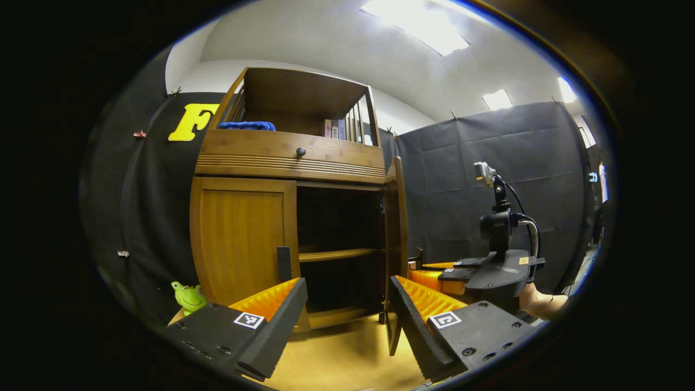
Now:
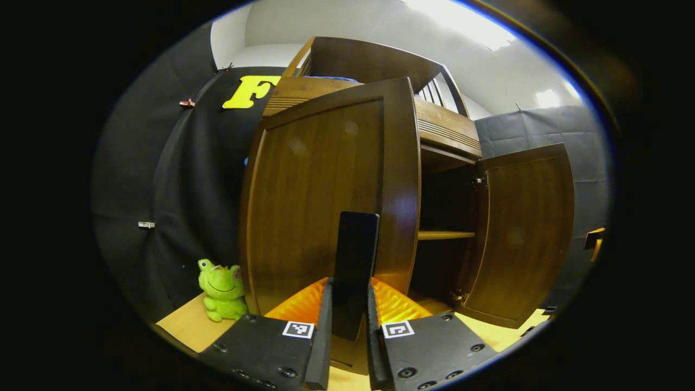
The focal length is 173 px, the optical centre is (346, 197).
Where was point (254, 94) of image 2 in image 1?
[195, 125]
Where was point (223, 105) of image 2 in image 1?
[169, 137]
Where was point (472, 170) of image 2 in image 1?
[375, 196]
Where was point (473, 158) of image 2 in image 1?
[375, 186]
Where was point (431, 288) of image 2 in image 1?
[363, 294]
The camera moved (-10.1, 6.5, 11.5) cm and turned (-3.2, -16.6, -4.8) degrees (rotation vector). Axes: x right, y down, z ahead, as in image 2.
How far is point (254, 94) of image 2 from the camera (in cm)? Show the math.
In image 1: (195, 125)
Lens distortion: too large to triangulate
Estimated depth: about 67.0 cm
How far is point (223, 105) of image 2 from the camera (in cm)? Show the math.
In image 1: (169, 137)
Lens distortion: too large to triangulate
Estimated depth: about 61.3 cm
